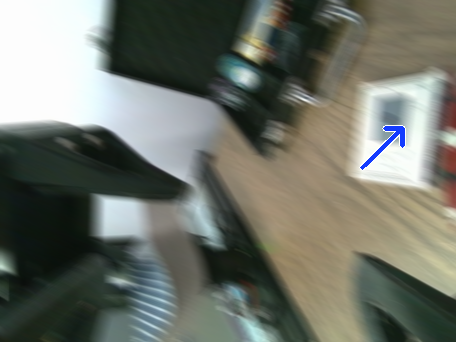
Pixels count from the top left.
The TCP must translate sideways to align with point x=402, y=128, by 14.3 cm to the right.
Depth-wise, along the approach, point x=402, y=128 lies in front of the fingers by 15.2 cm.
